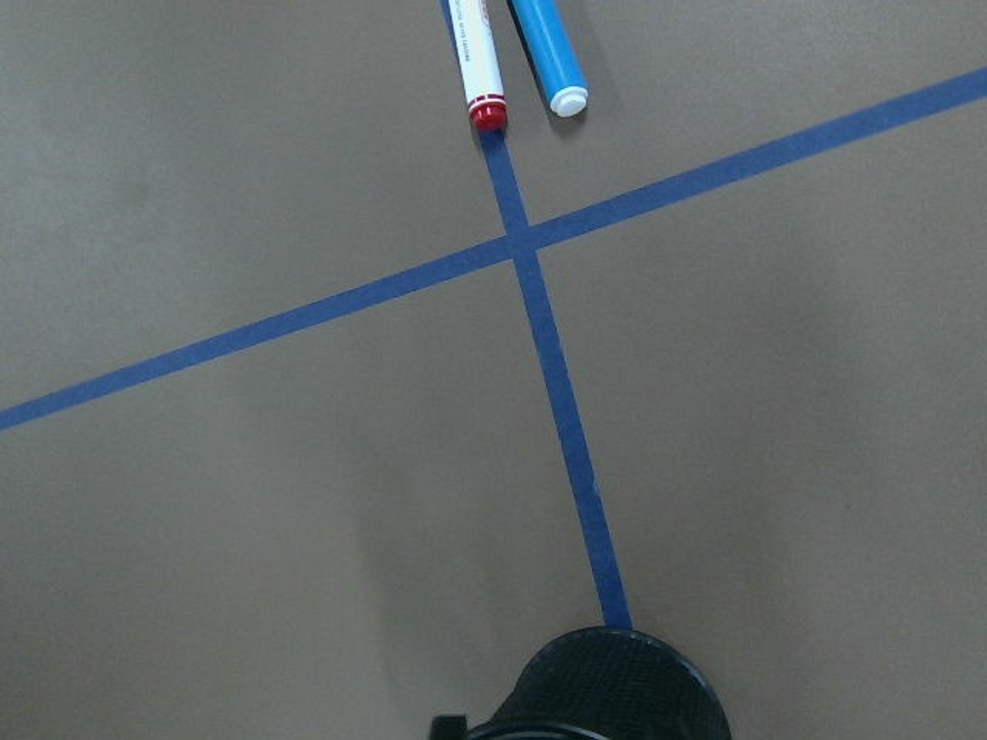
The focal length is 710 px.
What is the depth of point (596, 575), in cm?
27.0
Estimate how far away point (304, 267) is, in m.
0.318
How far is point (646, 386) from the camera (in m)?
0.269
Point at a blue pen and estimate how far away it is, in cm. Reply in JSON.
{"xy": [546, 39], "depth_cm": 27.8}
